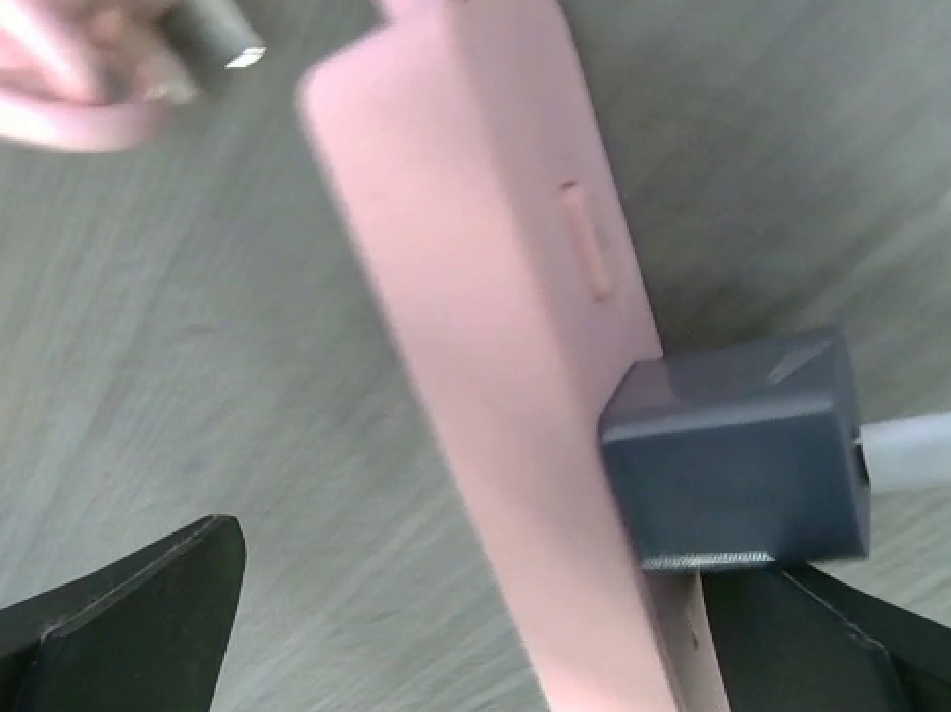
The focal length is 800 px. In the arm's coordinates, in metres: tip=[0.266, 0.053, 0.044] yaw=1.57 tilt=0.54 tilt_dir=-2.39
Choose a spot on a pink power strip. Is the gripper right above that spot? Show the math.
Pink power strip: pixel (454, 129)
Going straight down, the gripper lands at: (527, 460)
Error right in the image ≈ 0.005 m (measured parallel to the ground, though from here the point appears left of the landing spot)
Error up in the image ≈ 0.074 m
Image right, in the arm's axes = (cos(yaw), sin(yaw)) = (cos(1.57), sin(1.57)) = (0.001, 1.000)
Image up, in the arm's axes = (-sin(yaw), cos(yaw)) = (-1.000, 0.001)
Move = error right * image right + error up * image up = 0.005 * (0.001, 1.000) + 0.074 * (-1.000, 0.001) = (-0.074, 0.005) m
Goal = tip + move = (0.266, 0.053) + (-0.074, 0.005) = (0.192, 0.058) m
Length of the move = sqrt((-0.074)^2 + 0.005^2) = 0.074 m
Lined up (within 0.02 m)? 0.074 >= 0.02, so no
